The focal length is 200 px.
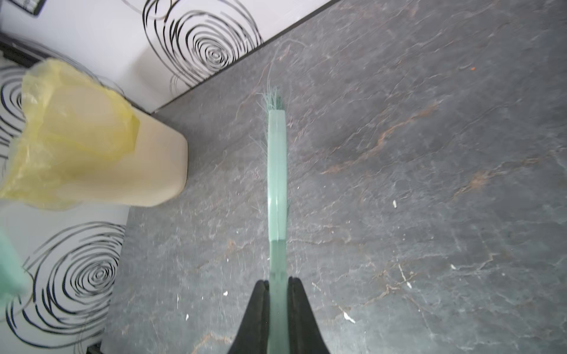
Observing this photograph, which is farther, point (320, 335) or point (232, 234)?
point (232, 234)

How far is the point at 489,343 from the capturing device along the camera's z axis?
0.189m

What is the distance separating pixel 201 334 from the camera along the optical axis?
1.237 ft

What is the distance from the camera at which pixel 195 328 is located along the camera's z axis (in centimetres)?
39.0

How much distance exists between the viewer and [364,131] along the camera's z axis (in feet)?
0.993

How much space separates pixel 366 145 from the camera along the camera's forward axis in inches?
11.67

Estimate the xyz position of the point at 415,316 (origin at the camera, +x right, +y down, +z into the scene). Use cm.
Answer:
(15.5, 14.7, 22.2)

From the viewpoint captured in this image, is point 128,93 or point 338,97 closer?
point 338,97

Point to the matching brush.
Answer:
[277, 171]

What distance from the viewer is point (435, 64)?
0.892 ft

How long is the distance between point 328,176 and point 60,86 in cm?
47.5

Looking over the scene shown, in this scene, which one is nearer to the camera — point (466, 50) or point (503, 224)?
point (503, 224)

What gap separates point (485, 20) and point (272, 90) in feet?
1.083

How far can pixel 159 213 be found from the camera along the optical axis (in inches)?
21.98

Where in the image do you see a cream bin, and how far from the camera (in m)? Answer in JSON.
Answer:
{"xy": [122, 171], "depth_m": 0.401}

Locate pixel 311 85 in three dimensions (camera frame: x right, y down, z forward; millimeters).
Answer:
(66, -163, 379)

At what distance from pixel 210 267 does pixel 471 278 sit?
0.401 metres

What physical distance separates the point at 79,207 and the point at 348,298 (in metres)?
0.793

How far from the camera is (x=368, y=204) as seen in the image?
27.5 cm
